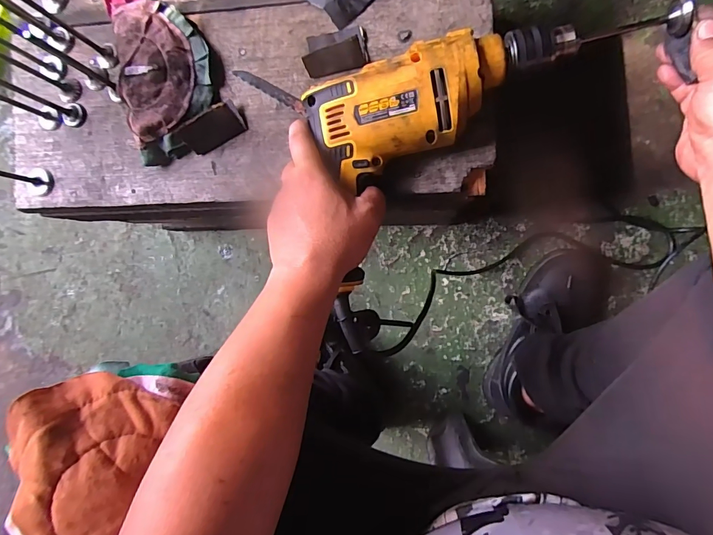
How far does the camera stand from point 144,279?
75.5cm

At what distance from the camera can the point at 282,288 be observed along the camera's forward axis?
299mm

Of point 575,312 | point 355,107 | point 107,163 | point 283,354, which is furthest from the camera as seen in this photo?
point 575,312

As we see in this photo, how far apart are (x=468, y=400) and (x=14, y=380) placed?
2.737ft

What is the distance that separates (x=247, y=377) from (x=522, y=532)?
0.637ft

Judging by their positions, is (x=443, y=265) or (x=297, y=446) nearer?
(x=297, y=446)

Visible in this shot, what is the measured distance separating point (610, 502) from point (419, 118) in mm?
340

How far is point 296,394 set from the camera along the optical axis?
0.278 m

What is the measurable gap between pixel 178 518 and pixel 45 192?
0.407m

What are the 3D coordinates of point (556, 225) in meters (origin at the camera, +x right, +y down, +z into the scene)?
(0.331, -0.070, 0.655)

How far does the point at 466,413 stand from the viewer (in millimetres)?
678

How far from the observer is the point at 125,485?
0.849 ft

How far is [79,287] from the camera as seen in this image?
766mm

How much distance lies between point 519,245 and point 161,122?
0.549m

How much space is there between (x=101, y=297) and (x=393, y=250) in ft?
1.834

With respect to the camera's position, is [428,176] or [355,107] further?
[428,176]

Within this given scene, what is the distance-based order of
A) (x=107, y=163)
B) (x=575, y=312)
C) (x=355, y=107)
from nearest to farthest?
(x=355, y=107), (x=107, y=163), (x=575, y=312)

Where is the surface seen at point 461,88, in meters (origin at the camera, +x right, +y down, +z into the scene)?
(0.086, -0.147, 0.327)

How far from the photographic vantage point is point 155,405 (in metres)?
0.280

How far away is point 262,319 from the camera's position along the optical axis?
28.4cm

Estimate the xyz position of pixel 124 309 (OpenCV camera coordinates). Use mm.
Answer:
(-434, 78, 757)

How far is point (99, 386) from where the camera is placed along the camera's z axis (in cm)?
28.0

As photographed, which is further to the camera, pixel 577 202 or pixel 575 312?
pixel 577 202
